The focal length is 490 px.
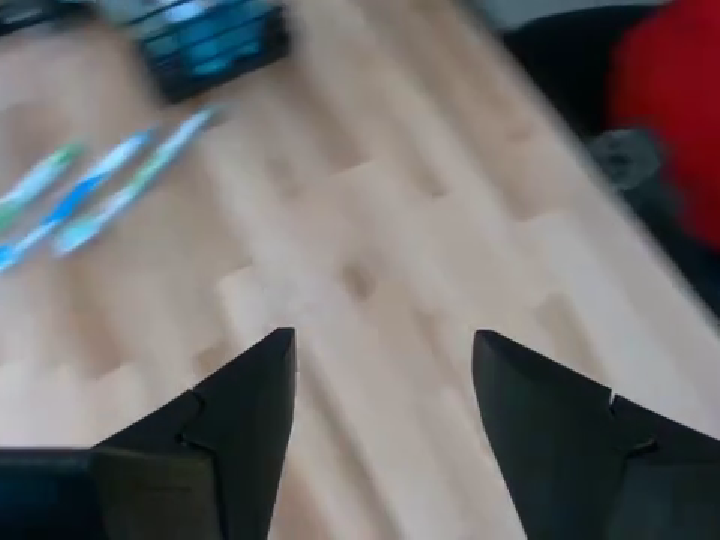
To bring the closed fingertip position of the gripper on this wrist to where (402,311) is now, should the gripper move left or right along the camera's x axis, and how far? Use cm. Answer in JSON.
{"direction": "right", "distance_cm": 3.0}

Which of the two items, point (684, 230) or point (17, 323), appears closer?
point (17, 323)

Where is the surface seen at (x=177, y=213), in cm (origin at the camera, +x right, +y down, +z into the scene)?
(-16.2, -5.0, 42.6)

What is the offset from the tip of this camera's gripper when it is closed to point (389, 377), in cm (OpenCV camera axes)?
(1.8, 6.6, 28.1)

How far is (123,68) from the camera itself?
18.63 inches

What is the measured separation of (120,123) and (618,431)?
19.45 inches

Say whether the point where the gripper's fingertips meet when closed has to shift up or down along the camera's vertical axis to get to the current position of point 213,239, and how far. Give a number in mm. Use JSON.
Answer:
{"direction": "up", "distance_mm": 47}

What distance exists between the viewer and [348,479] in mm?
362

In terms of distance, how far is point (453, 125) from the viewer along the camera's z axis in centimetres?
47.9

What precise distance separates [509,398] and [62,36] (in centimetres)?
57.7

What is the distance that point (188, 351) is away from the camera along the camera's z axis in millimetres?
385

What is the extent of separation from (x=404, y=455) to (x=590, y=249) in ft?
0.81

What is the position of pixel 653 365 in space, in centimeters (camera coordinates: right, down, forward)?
(24.3, 7.9, 41.1)

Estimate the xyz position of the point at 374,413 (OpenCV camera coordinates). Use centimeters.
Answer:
(1.1, 11.2, 38.0)

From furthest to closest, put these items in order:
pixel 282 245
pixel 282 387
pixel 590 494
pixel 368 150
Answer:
pixel 368 150 > pixel 282 245 > pixel 282 387 > pixel 590 494

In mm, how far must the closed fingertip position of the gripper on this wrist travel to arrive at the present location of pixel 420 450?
292

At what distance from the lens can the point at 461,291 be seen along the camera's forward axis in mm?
421

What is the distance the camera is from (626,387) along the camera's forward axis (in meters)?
0.40

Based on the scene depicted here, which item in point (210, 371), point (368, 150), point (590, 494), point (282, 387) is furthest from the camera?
point (368, 150)

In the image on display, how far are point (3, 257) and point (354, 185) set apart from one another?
30.8 cm

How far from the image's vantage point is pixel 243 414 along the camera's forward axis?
0.07 meters

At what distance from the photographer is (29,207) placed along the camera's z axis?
411 mm

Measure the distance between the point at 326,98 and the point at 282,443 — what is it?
43.6 cm

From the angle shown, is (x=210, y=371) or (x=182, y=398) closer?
(x=182, y=398)

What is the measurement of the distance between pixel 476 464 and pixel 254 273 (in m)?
0.23

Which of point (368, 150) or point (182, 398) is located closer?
point (182, 398)

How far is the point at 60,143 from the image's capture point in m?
0.44
